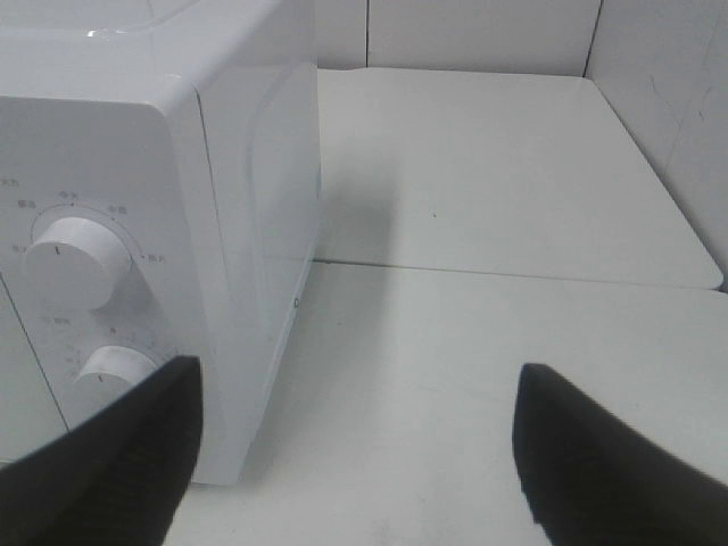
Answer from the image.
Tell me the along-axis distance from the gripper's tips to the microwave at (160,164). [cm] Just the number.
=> 11.7
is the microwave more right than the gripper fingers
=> No.
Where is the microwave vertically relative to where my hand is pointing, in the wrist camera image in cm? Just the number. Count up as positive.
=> 2.5
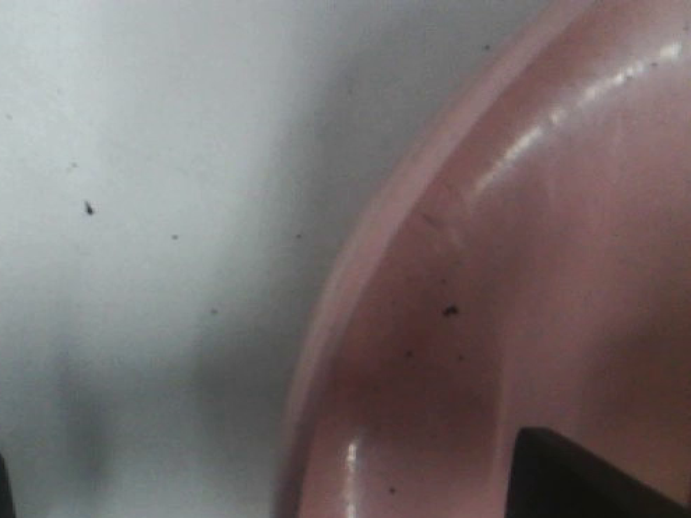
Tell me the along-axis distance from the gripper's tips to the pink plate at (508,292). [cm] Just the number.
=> 1.3
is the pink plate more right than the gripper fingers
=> Yes.
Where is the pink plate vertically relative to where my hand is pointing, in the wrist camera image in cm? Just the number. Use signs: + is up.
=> 3.1
